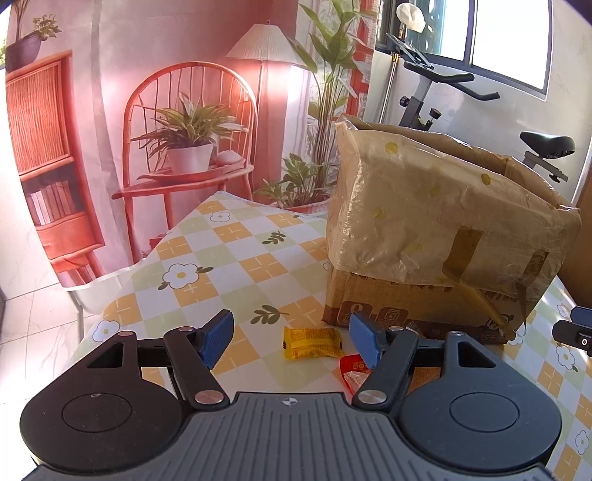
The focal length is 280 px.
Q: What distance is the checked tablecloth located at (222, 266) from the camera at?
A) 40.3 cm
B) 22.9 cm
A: A
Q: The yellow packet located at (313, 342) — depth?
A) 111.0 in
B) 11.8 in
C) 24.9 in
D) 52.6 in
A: B
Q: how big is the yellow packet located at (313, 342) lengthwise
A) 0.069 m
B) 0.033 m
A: A
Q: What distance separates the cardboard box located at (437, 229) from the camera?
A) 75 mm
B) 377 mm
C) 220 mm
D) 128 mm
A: C
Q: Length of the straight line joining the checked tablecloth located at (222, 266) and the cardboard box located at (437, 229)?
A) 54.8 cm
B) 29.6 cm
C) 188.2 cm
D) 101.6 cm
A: B
